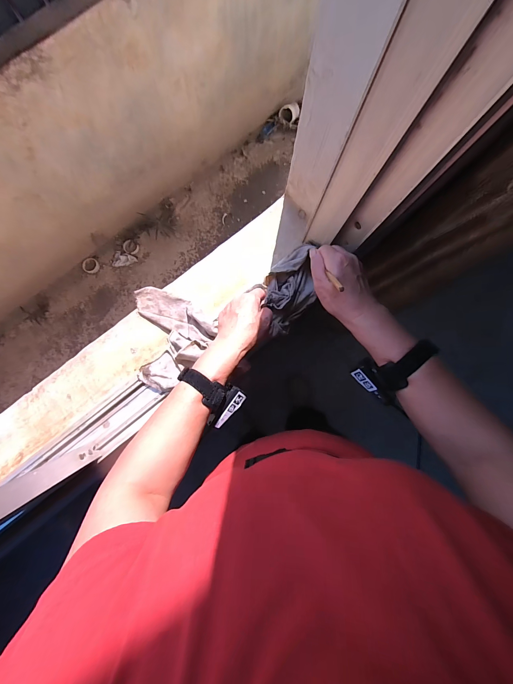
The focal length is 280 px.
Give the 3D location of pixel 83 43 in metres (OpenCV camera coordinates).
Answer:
(-0.504, -0.867, 0.803)

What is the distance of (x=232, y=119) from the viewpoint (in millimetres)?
1413

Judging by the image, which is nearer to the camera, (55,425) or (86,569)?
(86,569)

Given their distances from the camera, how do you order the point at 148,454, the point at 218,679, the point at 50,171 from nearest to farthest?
the point at 218,679
the point at 148,454
the point at 50,171

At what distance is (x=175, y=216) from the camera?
1.583m

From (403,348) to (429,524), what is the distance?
0.209 meters

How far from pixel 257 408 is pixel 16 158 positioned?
55.95 inches

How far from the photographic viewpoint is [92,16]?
77.2cm

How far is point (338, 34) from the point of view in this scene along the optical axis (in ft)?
0.925

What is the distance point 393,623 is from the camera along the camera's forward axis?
0.145m

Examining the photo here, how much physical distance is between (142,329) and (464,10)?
1.817ft

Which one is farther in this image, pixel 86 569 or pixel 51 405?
pixel 51 405

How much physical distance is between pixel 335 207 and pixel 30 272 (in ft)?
5.141

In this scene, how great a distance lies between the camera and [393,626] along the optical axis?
0.473ft

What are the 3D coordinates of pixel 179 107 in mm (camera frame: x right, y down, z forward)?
(-323, -980, 1156)

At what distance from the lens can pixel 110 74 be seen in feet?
2.983

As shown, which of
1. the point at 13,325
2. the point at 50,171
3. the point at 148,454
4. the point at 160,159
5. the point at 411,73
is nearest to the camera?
the point at 411,73

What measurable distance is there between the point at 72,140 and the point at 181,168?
566 mm

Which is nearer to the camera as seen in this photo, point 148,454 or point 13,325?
point 148,454

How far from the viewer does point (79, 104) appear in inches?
36.25

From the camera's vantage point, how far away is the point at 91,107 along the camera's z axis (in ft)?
3.120

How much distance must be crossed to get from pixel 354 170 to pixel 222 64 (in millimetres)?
1267

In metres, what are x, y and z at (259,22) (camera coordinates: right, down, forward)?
(0.010, -1.256, 1.086)
